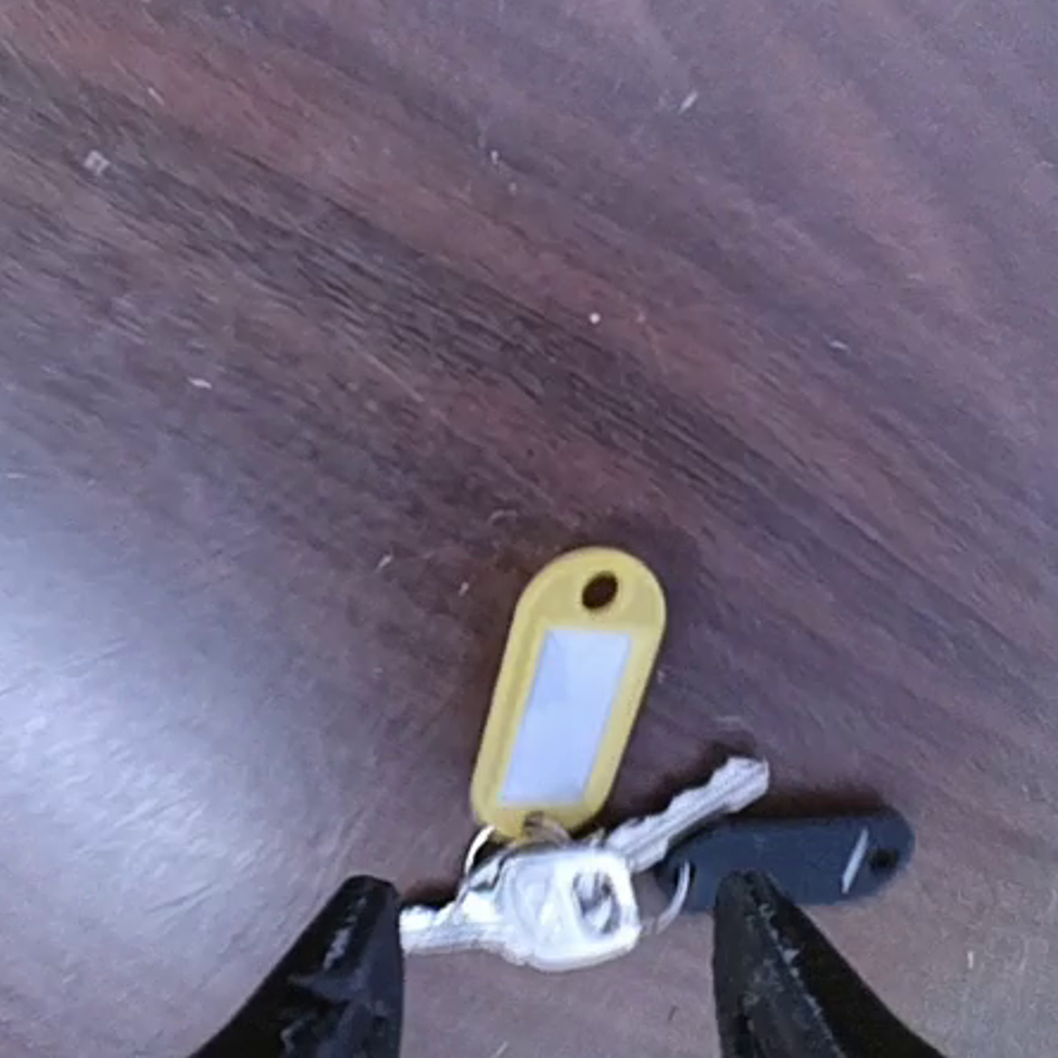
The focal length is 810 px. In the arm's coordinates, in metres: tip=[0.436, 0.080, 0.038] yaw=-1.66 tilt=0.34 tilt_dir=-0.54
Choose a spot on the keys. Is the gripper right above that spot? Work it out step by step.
Keys: pixel (559, 897)
Going straight down, the gripper lands at: (531, 816)
Offset right in the image: about 0.003 m
Offset up in the image: about -0.016 m
Image right, in the arm's axes = (cos(yaw), sin(yaw)) = (cos(-1.66), sin(-1.66)) = (-0.089, -0.996)
Image up, in the arm's axes = (-sin(yaw), cos(yaw)) = (0.996, -0.089)
Move = offset right * image right + offset up * image up = 0.003 * (-0.089, -0.996) + (-0.016) * (0.996, -0.089) = (-0.016, -0.002) m
Goal = tip + move = (0.436, 0.080) + (-0.016, -0.002) = (0.420, 0.078) m
Length of the move = sqrt((-0.016)^2 + (-0.002)^2) = 0.016 m
Lined up (within 0.02 m)? 0.016 < 0.02, so yes
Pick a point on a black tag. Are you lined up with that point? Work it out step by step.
Black tag: pixel (797, 852)
Going straight down, the gripper lands at: (531, 816)
Offset right in the image: about 0.045 m
Offset up in the image: about -0.014 m
Image right, in the arm's axes = (cos(yaw), sin(yaw)) = (cos(-1.66), sin(-1.66)) = (-0.089, -0.996)
Image up, in the arm's axes = (-sin(yaw), cos(yaw)) = (0.996, -0.089)
Move = offset right * image right + offset up * image up = 0.045 * (-0.089, -0.996) + (-0.014) * (0.996, -0.089) = (-0.018, -0.044) m
Goal = tip + move = (0.436, 0.080) + (-0.018, -0.044) = (0.418, 0.036) m
Length of the move = sqrt((-0.018)^2 + (-0.044)^2) = 0.048 m
Lined up (within 0.02 m)? 0.048 >= 0.02, so no
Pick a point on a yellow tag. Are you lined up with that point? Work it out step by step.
Yellow tag: pixel (571, 688)
Going straight down, the gripper lands at: (531, 816)
Offset right in the image: about 0.006 m
Offset up in the image: about 0.022 m
Image right, in the arm's axes = (cos(yaw), sin(yaw)) = (cos(-1.66), sin(-1.66)) = (-0.089, -0.996)
Image up, in the arm's axes = (-sin(yaw), cos(yaw)) = (0.996, -0.089)
Move = offset right * image right + offset up * image up = 0.006 * (-0.089, -0.996) + 0.022 * (0.996, -0.089) = (0.021, -0.008) m
Goal = tip + move = (0.436, 0.080) + (0.021, -0.008) = (0.457, 0.072) m
Length of the move = sqrt(0.021^2 + (-0.008)^2) = 0.022 m
Lined up (within 0.02 m)? 0.022 >= 0.02, so no
